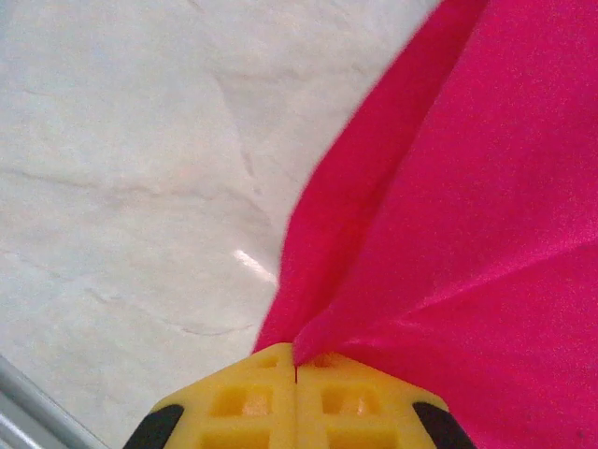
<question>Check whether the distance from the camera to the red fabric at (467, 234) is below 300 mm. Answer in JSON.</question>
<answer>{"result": true}</answer>
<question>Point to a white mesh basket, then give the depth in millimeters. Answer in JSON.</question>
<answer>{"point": null, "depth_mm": null}</answer>
